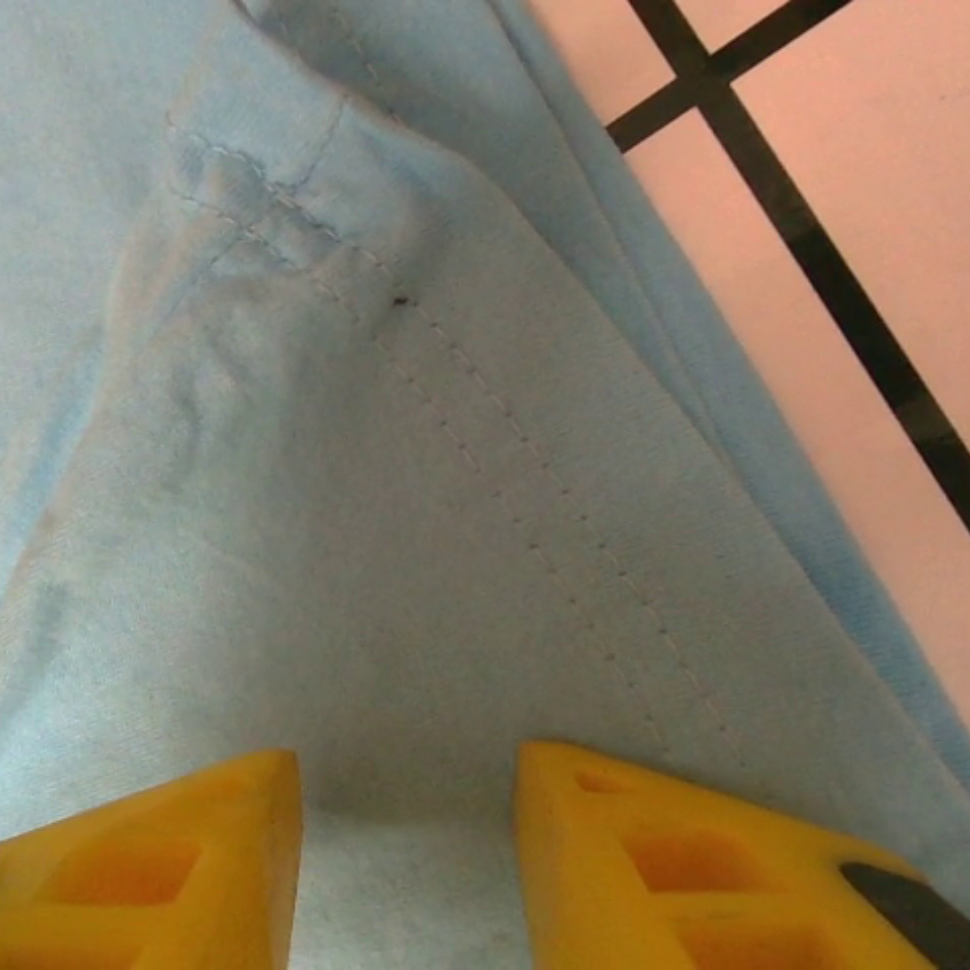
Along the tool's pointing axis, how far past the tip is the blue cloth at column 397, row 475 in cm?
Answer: 1.9 centimeters
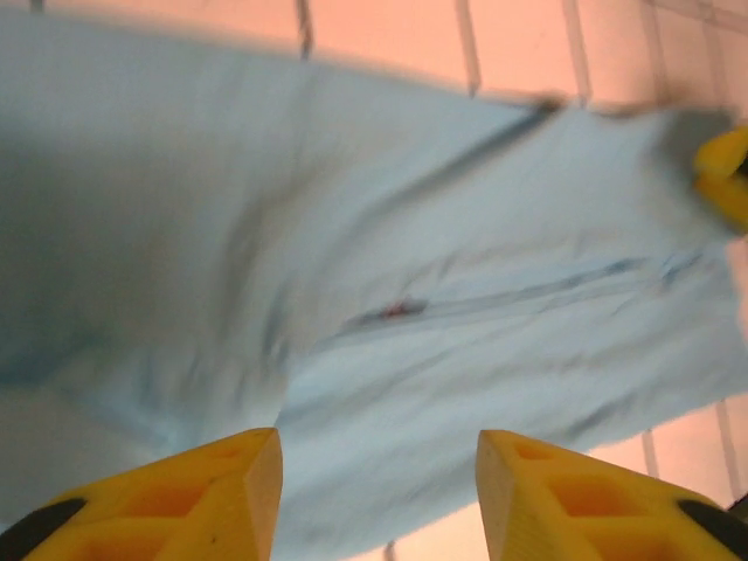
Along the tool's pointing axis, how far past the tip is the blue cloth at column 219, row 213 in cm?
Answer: 10.4 centimeters
